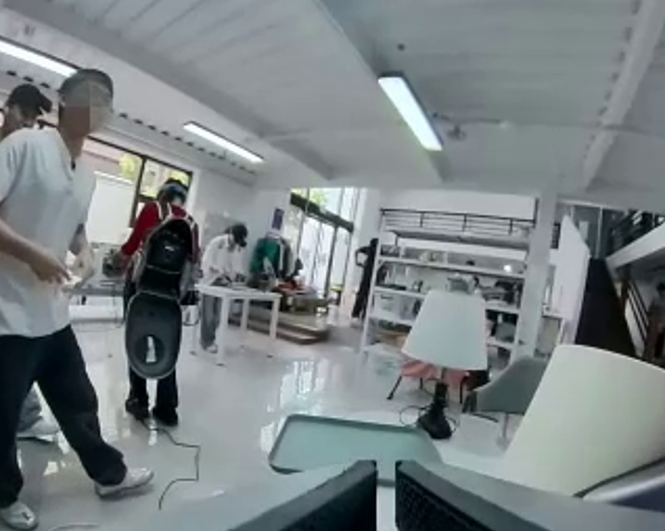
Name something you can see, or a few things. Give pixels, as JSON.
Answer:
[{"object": "cup", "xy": [611, 423]}]

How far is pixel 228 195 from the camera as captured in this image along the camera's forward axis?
5631mm

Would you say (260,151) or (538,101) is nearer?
(538,101)

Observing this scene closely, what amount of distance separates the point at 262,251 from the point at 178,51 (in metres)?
3.645

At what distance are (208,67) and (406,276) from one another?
3336mm

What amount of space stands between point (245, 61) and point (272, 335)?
289.8 centimetres

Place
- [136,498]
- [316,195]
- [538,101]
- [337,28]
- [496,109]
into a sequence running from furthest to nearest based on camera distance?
[316,195] → [496,109] → [538,101] → [337,28] → [136,498]

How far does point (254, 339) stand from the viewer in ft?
14.613

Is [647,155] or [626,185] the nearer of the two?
[647,155]

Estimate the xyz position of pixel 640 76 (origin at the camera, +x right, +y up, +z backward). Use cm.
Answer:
(193.7, 135.3, -136.5)

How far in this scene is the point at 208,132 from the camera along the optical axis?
3671mm

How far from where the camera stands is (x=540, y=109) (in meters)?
2.463

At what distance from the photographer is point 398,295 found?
405.5 cm

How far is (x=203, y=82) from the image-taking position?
3.198 m

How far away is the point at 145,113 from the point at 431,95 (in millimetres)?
3786

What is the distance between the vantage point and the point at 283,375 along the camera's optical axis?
9.994 feet

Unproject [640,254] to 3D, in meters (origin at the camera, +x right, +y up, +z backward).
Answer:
(6.180, 0.446, -4.663)

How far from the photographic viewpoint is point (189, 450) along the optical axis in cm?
150.5
